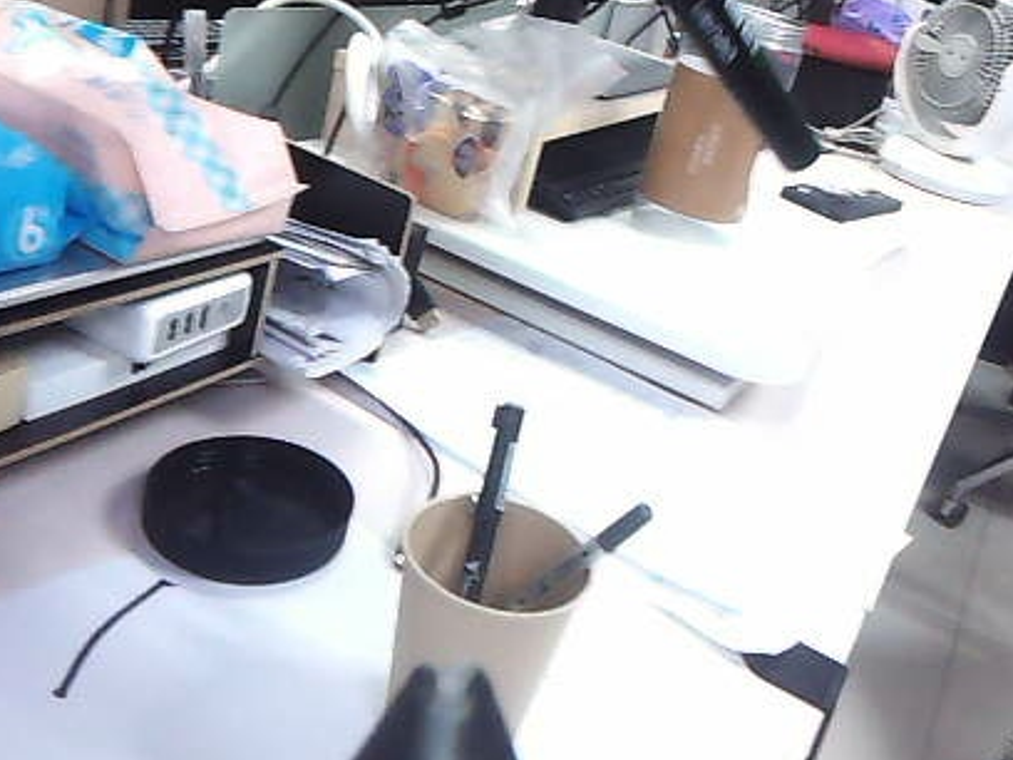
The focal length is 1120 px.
Suppose a pointer is wrongly resting on the black round lid instead of the cup. To fix it, should it slide left or right in the picture?
Answer: Right.
If a sheet were pulled sideways across the picture so it covered the black round lid before the cup, which side would it come from, right or left?
Answer: Left.
